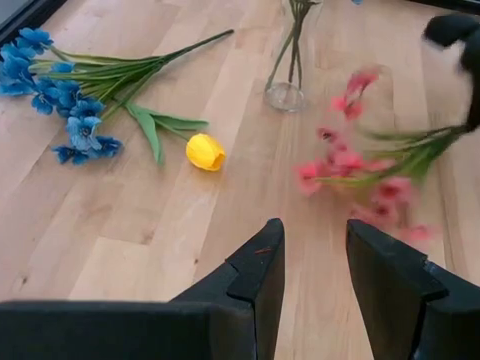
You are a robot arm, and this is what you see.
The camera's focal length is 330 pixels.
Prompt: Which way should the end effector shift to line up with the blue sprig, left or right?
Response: From what I can see, left.

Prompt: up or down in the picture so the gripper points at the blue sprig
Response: Up, in its own frame.

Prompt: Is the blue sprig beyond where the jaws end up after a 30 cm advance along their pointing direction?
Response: No

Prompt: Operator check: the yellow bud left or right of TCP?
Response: Left, no doubt.

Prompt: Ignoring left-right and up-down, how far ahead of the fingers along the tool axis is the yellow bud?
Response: 22 cm or so.

